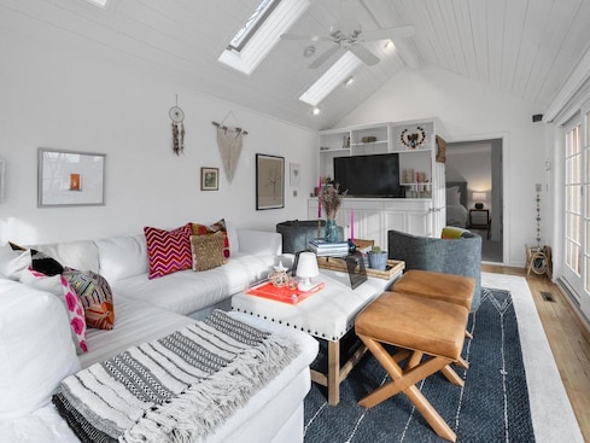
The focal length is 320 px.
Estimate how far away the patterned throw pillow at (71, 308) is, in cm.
136.5
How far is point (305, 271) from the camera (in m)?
2.023
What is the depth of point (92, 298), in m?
1.653
